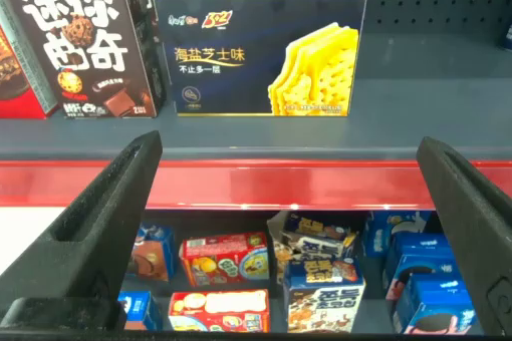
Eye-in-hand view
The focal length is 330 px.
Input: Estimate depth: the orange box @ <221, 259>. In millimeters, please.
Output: approximately 559 millimeters
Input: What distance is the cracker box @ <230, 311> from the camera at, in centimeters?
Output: approximately 49 centimeters
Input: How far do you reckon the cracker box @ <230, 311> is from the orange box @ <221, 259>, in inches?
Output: approximately 4 inches
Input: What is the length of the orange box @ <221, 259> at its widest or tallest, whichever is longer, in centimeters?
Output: approximately 15 centimeters
